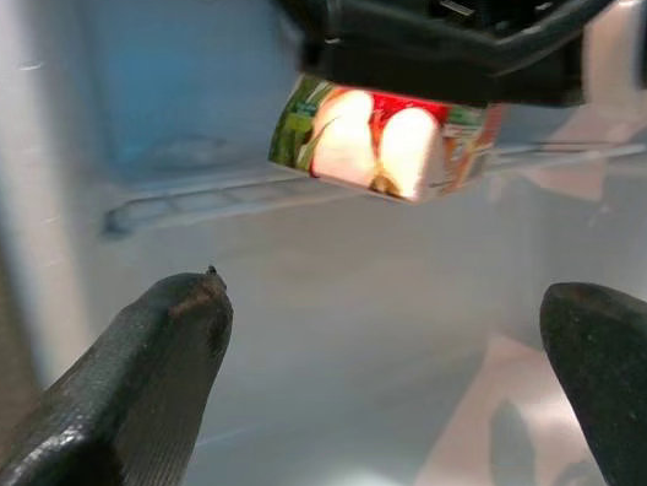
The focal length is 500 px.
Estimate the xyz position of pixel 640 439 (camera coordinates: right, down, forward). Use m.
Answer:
(0.045, 0.028, 0.068)

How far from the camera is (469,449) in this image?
32.3 cm

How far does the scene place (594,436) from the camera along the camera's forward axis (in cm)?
8.0

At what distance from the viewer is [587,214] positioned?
381mm

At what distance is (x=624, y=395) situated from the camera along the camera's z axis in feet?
0.236

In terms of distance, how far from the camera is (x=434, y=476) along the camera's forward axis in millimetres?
304

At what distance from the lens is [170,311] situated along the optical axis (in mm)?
76

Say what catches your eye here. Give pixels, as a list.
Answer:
- juice carton (380, 142)

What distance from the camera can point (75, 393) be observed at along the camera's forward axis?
6.2 cm

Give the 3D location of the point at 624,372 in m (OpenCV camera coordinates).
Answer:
(0.045, 0.020, 0.072)

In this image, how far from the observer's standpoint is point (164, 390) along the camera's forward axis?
0.229ft
